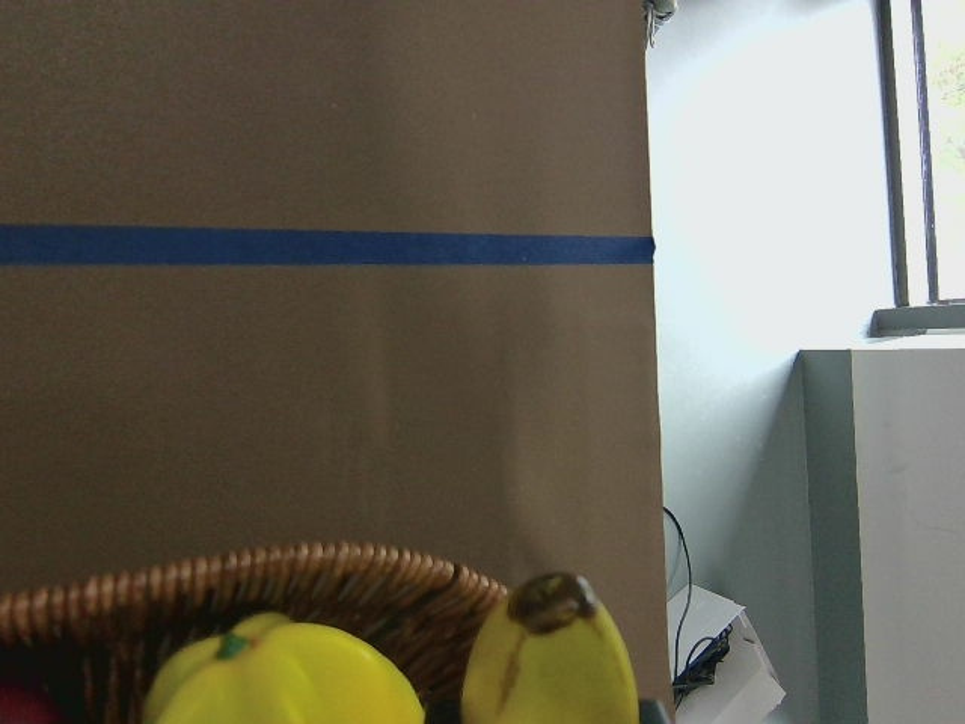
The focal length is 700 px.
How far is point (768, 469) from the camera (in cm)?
127.2
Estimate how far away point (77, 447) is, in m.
0.18
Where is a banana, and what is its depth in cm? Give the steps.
Position in the image: (548, 655)
Edges: (472, 648), (624, 648)
Span in the image = 624 - 472 = 152 px
Actual span ≈ 2.9 cm
Depth = focal length * actual span / span in the image = 700 * 2.9 / 152 = 13.4 cm
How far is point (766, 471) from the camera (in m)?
1.27
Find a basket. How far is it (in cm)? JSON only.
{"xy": [98, 637], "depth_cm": 15.7}
